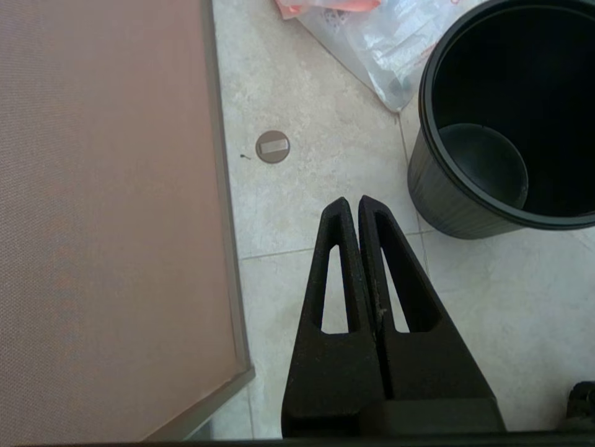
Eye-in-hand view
**Question:** Estimate the camera's range to the point at (x=452, y=253). Answer in mm. Just the number.
**Answer:** 630

**Question:** Estimate the camera's range to the point at (x=272, y=351). Answer in mm. Just the number.
**Answer:** 631

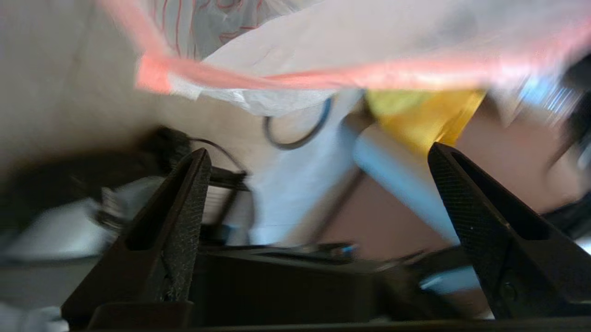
**Question:** Estimate the camera's range to the point at (x=374, y=124). Answer in mm. Just the number.
**Answer:** 1077

**Question:** Estimate the camera's range to the point at (x=325, y=217). Answer in mm. Just the number.
**Answer:** 1387

